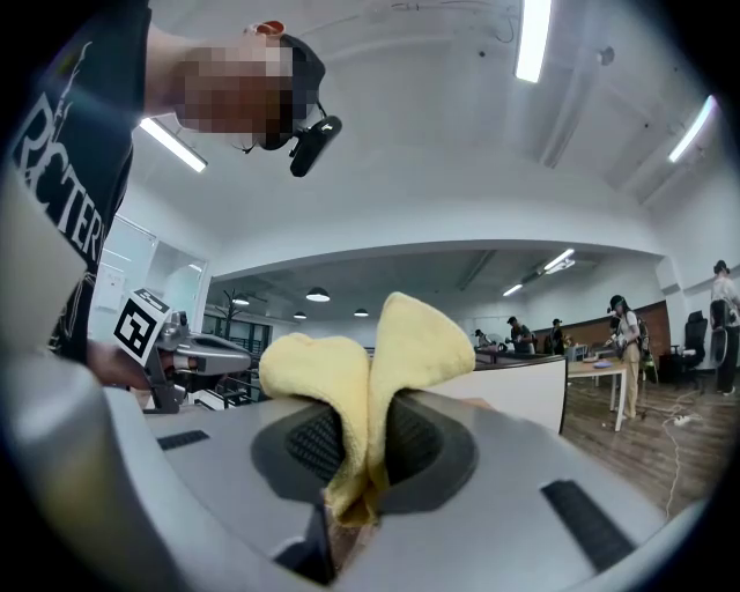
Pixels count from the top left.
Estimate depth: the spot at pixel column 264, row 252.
2.19 meters
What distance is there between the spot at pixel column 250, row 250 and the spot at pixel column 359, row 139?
2.30 meters
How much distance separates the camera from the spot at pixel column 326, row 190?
2.13 meters
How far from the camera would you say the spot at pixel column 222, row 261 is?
2.44 meters
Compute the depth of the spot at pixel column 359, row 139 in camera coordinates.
2.04 meters
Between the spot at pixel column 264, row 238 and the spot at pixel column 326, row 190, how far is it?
1.14 meters
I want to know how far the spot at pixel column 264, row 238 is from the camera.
2.25 meters
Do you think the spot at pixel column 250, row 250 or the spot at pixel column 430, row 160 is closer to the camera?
the spot at pixel column 430, row 160
